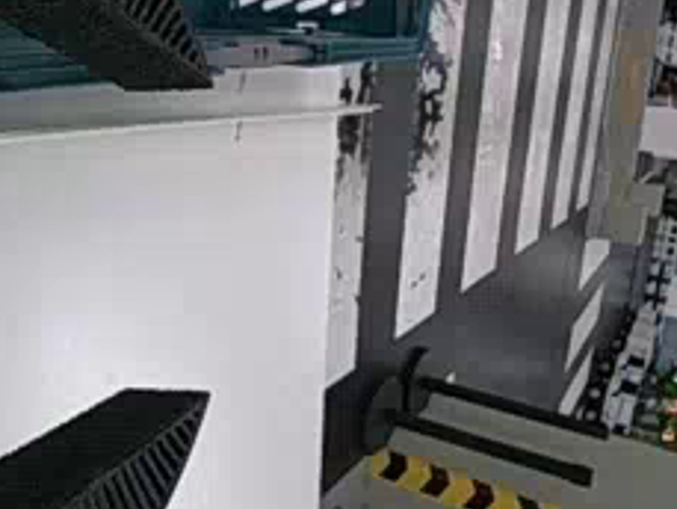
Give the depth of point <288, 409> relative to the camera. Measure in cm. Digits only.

64.8

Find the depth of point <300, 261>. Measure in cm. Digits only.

61.4

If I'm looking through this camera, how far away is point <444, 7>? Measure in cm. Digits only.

246.5

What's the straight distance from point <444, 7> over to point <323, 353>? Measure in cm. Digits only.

212.8

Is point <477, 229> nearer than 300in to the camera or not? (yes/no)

Yes.

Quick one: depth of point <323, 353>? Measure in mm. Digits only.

681

